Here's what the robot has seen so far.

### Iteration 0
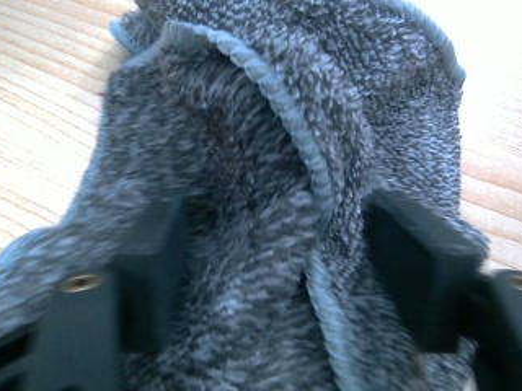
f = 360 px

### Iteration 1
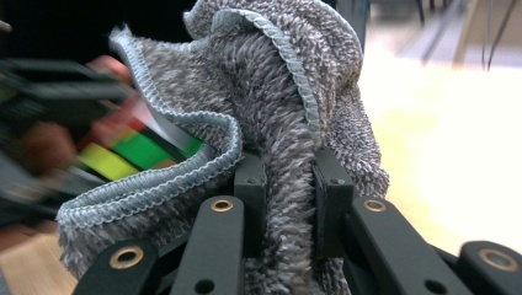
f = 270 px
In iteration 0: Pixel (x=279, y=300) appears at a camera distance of 86 mm.

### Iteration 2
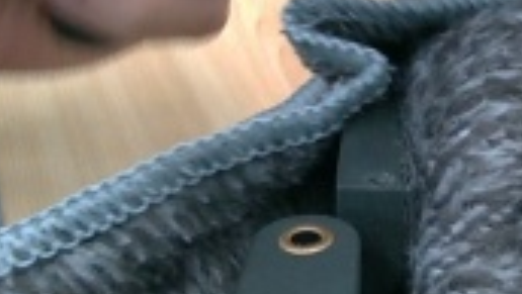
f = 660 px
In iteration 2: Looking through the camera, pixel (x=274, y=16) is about 328 mm away.

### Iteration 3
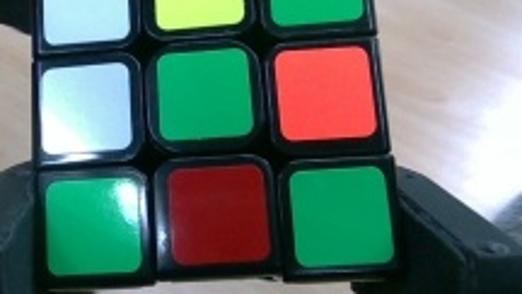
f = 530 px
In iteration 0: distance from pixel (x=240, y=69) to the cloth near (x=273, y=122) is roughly 17 mm
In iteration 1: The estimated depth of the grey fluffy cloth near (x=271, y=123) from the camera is 94 mm.
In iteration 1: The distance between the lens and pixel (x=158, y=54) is 141 mm.
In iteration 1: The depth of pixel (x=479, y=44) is 1248 mm.
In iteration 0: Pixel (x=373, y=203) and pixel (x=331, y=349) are 38 mm apart.
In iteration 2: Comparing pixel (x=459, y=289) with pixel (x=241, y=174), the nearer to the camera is pixel (x=459, y=289).
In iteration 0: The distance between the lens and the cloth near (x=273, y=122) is 91 mm.
